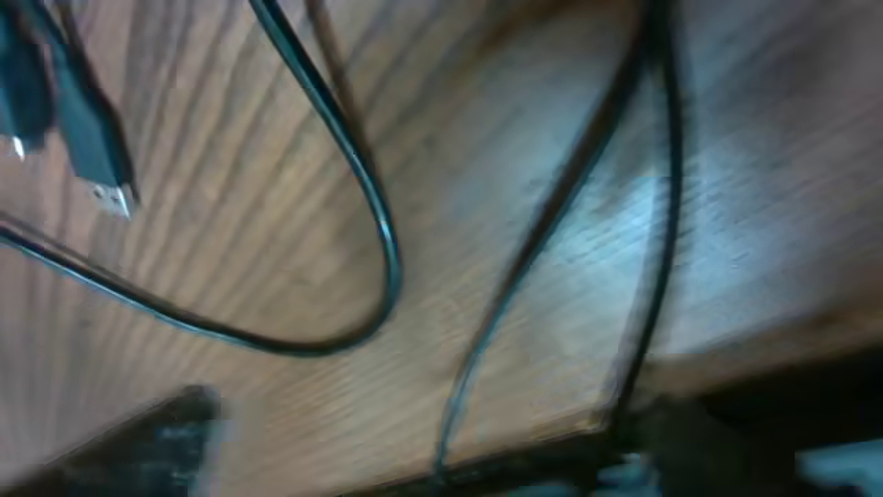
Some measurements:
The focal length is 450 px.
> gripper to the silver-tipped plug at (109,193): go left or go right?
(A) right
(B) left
(B) left
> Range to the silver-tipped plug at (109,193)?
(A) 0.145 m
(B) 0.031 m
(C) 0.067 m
(A) 0.145 m
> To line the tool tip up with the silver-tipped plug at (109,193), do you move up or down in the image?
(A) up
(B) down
(A) up
